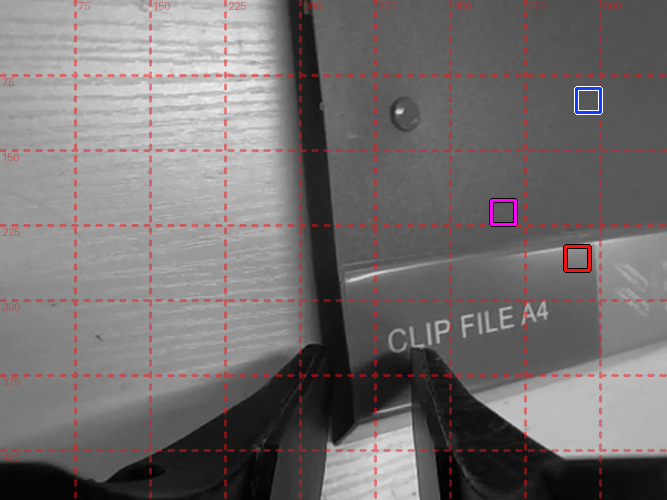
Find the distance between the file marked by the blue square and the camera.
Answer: The file marked by the blue square is at a depth of 173 mm.
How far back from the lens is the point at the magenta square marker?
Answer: The depth at the point at the magenta square marker is 161 mm.
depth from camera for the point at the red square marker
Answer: In this image, the depth of the point at the red square marker is roughly 168 mm.
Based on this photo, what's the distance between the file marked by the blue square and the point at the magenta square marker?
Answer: The direct distance between the file marked by the blue square and the point at the magenta square marker works out to 46 mm.
